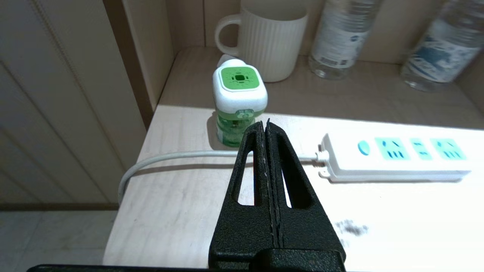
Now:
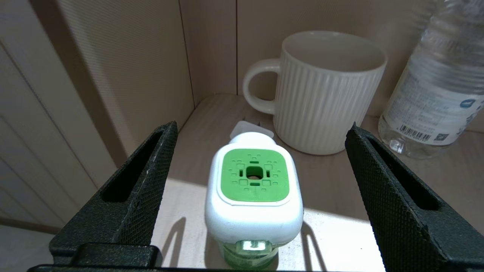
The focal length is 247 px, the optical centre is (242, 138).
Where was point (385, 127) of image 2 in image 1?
[312, 61]
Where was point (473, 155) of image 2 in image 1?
[365, 75]
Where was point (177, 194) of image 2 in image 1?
[181, 113]
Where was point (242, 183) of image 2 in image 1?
[234, 82]
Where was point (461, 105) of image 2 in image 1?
[351, 39]
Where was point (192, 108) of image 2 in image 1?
[173, 58]
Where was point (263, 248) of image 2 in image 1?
[249, 114]
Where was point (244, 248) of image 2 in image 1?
[240, 113]
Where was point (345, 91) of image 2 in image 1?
[284, 34]
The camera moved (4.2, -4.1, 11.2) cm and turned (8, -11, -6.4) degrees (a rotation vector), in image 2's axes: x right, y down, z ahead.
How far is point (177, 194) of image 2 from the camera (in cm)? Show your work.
In image 1: (181, 113)
Lens distortion: small
Without the rotation = (181, 113) rotated by (-8, 11, 6.4) degrees = (231, 144)
Disparity in x = 231 - 177 = 54 px
Pixels from centre = 231 - 242 = -11 px
Depth = (focal length * move right - pixels from centre * move ahead) / disparity = (247 * 4.2 - (-11) * 11.2) / 54 = (1037.4 - (-123.2)) / 54 = 1160.6 / 54 = 21.5 cm
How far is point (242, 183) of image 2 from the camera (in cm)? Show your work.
In image 1: (234, 82)
Lens distortion: small
Without the rotation = (234, 82) rotated by (-8, 11, 6.4) degrees = (286, 119)
Disparity in y = 119 - 183 = -64 px
Pixels from centre = 119 - 138 = -19 px
Depth = (focal length * move down - pixels from centre * move ahead) / disparity = (247 * (-4.1) - (-19) * 11.2) / (-64) = (-1012.7 - (-212.8)) / (-64) = -799.9 / (-64) = 12.5 cm
